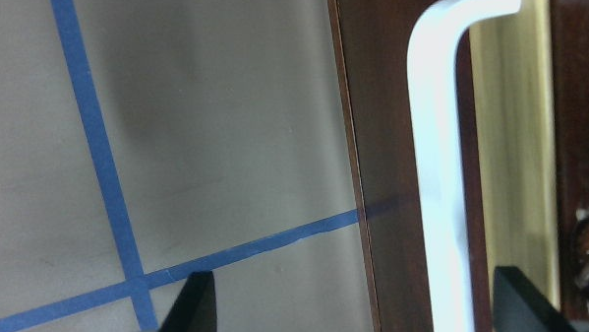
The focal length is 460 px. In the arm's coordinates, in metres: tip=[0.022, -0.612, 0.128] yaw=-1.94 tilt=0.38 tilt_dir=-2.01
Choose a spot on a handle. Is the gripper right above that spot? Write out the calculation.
Handle: pixel (441, 27)
Spot straight below the gripper: (257, 182)
Gap right in the picture ≈ 0.012 m
Gap up in the picture ≈ 0.085 m
Picture right, in the arm's axes = (cos(yaw), sin(yaw)) = (cos(-1.94), sin(-1.94)) = (-0.361, -0.933)
Picture up, in the arm's axes = (-sin(yaw), cos(yaw)) = (0.933, -0.361)
Move = gap right × picture right + gap up × picture up = 0.012 × (-0.361, -0.933) + 0.085 × (0.933, -0.361) = (0.075, -0.042) m
Goal = tip + move = (0.022, -0.612) + (0.075, -0.042) = (0.097, -0.654) m
Distance to move = √(0.075² + (-0.042)²) = 0.086 m
Lined up (within 0.02 m)? 0.086 ≥ 0.02, so no
